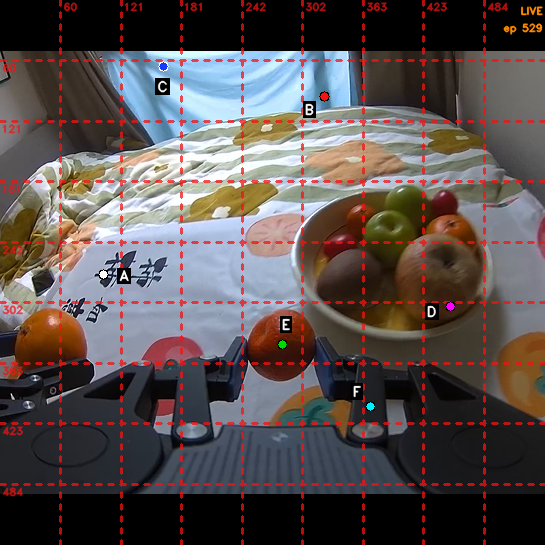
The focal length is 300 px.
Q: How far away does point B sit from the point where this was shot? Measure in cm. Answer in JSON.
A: {"value_cm": 137.7}
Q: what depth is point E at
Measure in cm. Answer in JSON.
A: {"value_cm": 12.5}
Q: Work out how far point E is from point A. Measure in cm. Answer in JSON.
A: {"value_cm": 36.3}
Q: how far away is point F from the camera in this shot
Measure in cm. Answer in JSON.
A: {"value_cm": 6.7}
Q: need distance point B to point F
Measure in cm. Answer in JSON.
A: {"value_cm": 164.5}
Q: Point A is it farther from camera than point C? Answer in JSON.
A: {"value": false}
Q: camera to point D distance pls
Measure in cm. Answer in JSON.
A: {"value_cm": 19.0}
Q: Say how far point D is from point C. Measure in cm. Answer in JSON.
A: {"value_cm": 173.1}
